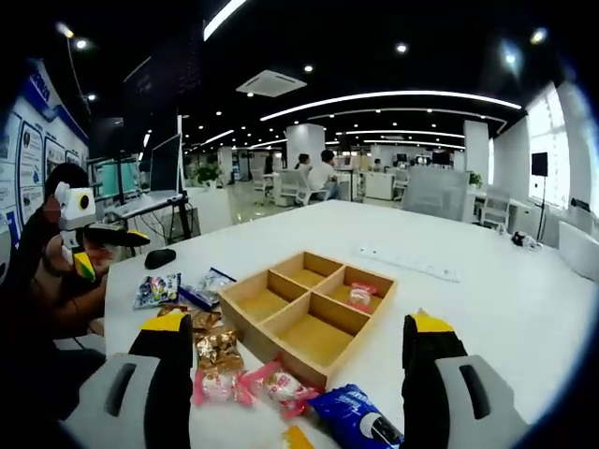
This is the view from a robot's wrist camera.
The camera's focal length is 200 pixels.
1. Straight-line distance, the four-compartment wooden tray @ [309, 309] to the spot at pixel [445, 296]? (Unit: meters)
approx. 0.261 meters
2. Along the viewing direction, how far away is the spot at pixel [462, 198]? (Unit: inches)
approx. 33.6 inches
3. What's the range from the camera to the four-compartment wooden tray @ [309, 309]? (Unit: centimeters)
approx. 28.4 centimeters
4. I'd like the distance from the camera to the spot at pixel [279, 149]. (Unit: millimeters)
approx. 5412 millimeters
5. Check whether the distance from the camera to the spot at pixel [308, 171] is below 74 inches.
no
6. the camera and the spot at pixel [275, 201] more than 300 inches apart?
no
